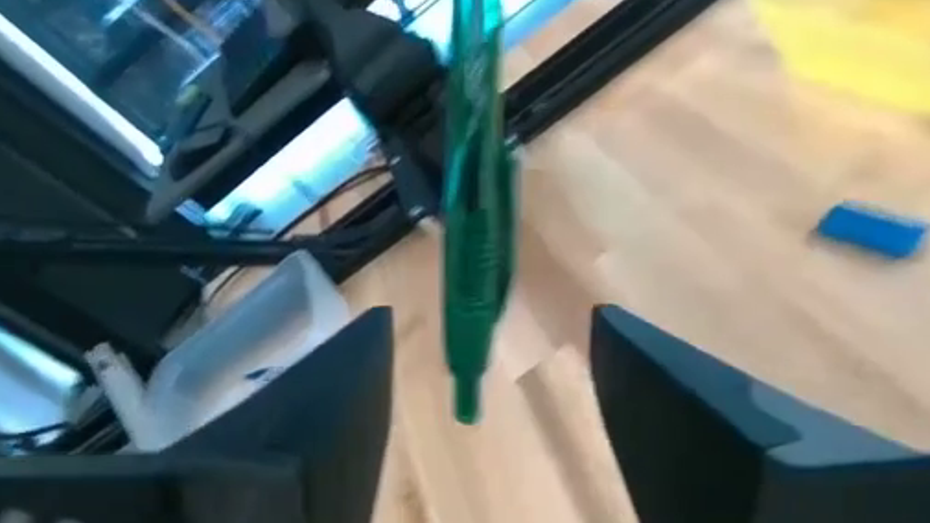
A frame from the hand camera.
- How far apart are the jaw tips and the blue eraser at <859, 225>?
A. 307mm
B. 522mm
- A
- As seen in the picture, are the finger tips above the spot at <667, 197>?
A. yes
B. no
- B
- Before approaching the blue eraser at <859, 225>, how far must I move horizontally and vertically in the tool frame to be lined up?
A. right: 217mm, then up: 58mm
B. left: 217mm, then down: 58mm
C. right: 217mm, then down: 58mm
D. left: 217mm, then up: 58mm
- C
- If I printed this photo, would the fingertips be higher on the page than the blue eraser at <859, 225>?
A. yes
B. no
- B
